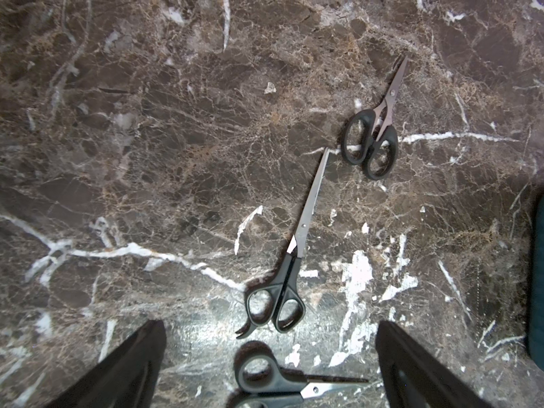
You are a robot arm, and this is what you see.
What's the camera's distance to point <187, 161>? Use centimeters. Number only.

17.1

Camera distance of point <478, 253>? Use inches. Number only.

10.4

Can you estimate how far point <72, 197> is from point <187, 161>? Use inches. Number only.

3.0

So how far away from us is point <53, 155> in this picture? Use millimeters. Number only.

147

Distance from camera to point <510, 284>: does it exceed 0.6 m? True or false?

False

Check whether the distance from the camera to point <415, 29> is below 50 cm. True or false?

True

